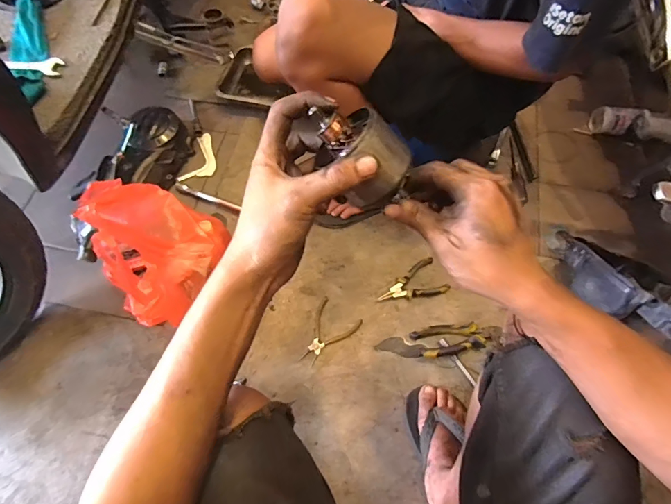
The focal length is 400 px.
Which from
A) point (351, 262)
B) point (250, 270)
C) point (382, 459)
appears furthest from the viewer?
point (351, 262)

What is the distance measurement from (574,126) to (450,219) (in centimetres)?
97.9

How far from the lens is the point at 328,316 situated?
2.734 feet

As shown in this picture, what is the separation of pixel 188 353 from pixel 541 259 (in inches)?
32.40

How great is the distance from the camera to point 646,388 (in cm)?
29.3

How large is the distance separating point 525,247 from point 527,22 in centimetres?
51.3

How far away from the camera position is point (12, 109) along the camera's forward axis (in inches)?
24.86

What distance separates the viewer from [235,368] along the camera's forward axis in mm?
315

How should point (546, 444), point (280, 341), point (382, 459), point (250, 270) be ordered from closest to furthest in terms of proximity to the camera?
1. point (250, 270)
2. point (546, 444)
3. point (382, 459)
4. point (280, 341)

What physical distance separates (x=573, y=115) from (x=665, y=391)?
1.004m

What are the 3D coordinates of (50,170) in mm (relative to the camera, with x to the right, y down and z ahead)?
(-521, -149, 726)

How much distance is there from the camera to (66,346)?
2.698ft

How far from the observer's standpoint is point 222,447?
339 mm

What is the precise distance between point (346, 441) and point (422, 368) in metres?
0.201

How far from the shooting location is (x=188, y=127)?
105.2 cm

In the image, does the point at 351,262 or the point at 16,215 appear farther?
the point at 351,262

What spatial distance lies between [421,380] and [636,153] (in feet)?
2.704

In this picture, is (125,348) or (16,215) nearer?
(16,215)

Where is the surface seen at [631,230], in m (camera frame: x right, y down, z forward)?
(0.674, -0.050, 0.904)

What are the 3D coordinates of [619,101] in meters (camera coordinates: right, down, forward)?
(0.872, -0.461, 1.222)

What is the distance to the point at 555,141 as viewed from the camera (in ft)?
3.380

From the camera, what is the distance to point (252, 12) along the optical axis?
130.7cm

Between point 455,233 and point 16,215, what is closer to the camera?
point 455,233
